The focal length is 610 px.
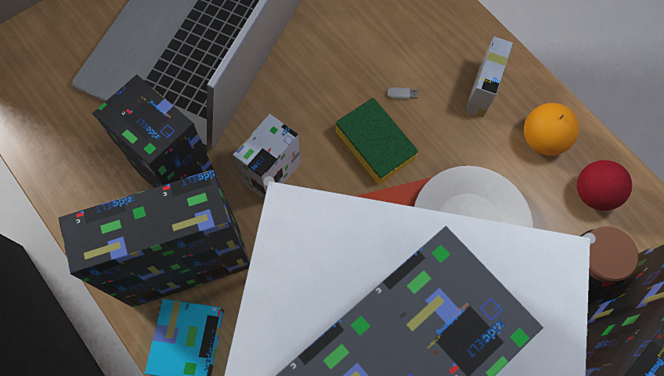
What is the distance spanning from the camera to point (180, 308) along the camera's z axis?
0.735 meters

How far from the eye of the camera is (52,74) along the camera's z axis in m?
0.872

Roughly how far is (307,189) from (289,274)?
0.072 metres

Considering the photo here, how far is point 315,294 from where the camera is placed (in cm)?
46.7

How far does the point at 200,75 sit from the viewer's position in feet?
2.835

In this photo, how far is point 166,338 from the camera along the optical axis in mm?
723

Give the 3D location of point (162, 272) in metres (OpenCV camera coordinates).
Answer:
(-0.187, 0.094, 0.668)

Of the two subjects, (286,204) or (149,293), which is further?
(149,293)

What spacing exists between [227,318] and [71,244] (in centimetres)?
24.4

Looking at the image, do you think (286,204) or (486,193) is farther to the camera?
(486,193)

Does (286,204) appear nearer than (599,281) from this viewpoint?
Yes

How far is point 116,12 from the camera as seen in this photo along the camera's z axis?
91.1 centimetres

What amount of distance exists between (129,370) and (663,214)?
113.5cm

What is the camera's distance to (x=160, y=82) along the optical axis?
858 mm

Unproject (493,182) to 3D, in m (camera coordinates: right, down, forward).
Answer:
(0.218, -0.007, 0.816)

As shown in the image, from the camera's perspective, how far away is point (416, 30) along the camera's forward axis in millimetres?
913

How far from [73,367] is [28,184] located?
552 millimetres
